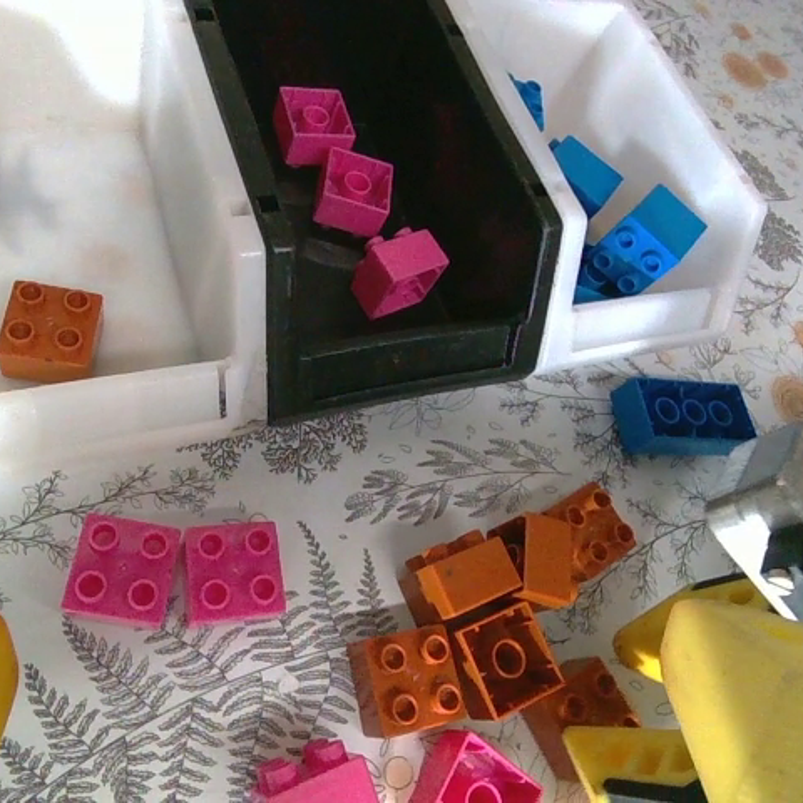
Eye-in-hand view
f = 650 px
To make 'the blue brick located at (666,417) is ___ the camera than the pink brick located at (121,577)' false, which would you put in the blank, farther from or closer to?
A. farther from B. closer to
B. closer to

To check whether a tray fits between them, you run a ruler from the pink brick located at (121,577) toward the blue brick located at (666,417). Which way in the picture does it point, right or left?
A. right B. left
A. right

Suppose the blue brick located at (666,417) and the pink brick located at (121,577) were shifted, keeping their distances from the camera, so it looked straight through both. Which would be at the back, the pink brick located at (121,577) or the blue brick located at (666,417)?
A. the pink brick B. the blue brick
B. the blue brick

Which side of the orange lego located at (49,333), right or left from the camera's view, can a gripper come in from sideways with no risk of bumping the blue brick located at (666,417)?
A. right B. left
B. left

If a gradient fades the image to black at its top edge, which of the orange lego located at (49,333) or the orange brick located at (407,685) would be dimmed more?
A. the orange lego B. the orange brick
A. the orange lego

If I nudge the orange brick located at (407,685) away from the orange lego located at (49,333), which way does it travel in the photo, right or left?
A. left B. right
B. right

